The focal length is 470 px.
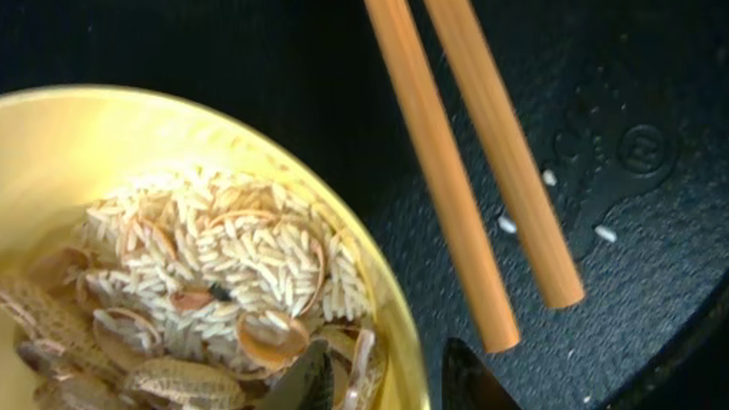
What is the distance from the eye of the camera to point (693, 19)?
117mm

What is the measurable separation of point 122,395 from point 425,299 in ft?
0.264

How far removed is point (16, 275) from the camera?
0.123 m

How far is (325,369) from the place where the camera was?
86mm

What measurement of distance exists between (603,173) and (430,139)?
6.1cm

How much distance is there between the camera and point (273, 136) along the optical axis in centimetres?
12.8

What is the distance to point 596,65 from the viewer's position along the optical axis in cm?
12.0

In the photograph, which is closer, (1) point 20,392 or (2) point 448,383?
(2) point 448,383

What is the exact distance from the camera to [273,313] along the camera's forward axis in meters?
0.117

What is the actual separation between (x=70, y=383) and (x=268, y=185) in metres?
0.066

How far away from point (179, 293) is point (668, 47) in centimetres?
14.3

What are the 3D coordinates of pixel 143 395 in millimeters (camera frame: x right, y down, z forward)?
(-54, 46, 116)

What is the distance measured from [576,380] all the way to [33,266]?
15.2cm

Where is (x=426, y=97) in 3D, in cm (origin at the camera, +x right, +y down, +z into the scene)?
(1.3, -2.1, 9.2)

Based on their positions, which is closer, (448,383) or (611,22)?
(448,383)

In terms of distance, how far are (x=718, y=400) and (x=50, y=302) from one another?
0.176 meters

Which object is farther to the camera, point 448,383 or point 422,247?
point 422,247

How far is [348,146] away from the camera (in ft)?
0.417

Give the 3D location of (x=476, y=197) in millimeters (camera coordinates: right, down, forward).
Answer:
(31, -2, 126)

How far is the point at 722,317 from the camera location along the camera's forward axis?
123 millimetres

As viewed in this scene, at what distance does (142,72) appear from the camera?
0.425 feet
